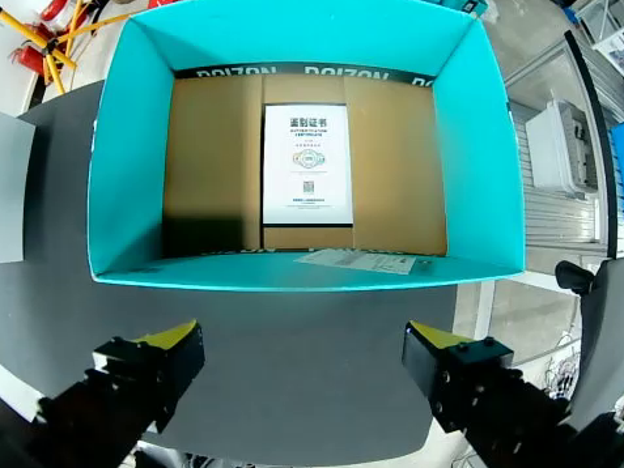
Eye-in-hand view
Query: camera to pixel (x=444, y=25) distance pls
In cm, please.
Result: approximately 21.8 cm
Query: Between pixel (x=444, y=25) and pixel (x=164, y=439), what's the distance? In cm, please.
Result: approximately 76.1 cm
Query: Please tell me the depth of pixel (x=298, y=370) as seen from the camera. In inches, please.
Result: approximately 13.9 in
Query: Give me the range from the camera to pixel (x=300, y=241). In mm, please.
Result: approximately 346 mm
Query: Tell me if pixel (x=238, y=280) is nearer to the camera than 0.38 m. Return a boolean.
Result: true
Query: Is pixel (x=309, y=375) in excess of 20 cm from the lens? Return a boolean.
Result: true
